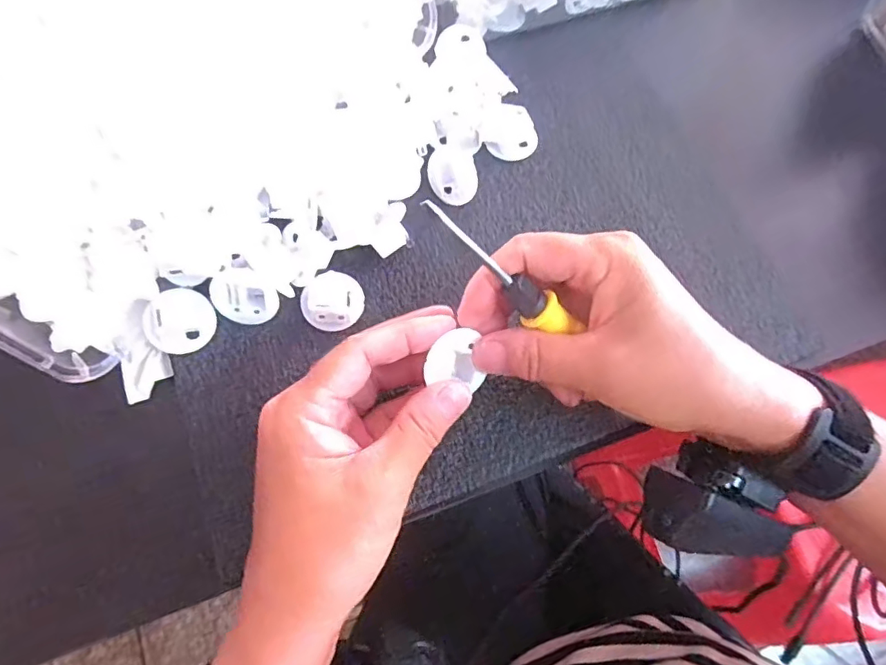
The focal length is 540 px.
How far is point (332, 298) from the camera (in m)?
0.289
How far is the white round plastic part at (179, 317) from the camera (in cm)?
27.6
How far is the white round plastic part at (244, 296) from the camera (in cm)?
27.7
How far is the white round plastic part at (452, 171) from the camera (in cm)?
31.9
